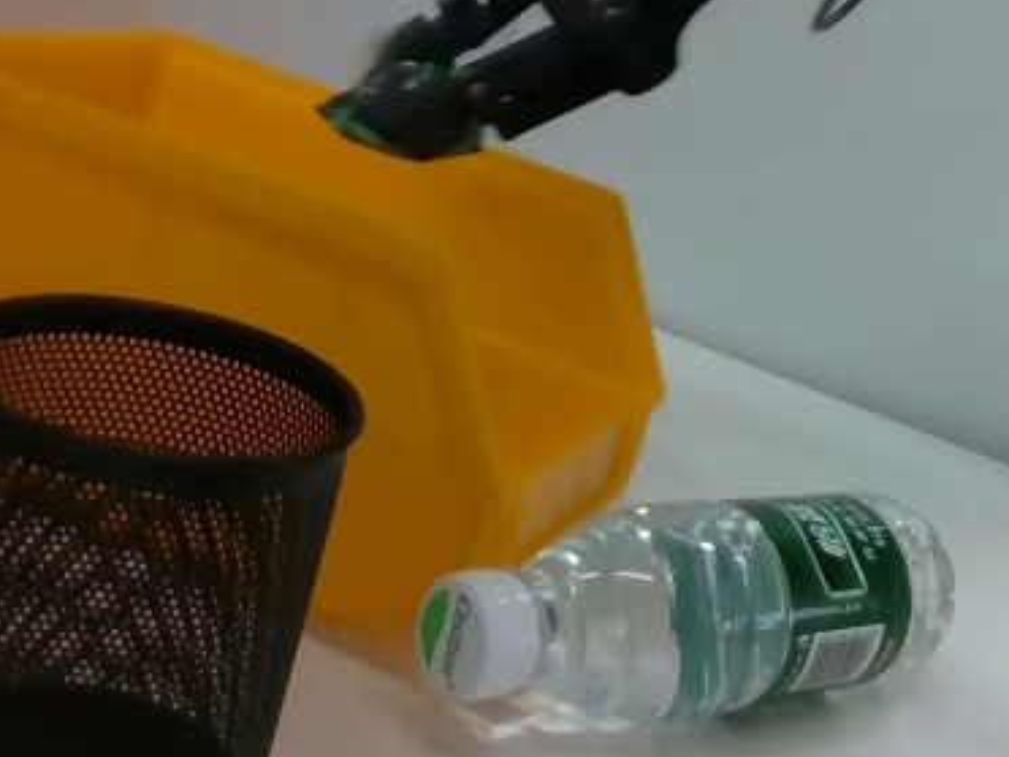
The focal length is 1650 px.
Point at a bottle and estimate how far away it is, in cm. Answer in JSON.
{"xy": [671, 609], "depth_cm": 44.2}
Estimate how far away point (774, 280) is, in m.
0.856
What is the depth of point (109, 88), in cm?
55.8
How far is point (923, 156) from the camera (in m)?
0.821
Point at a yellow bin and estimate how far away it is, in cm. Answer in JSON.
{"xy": [153, 166], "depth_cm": 44.8}
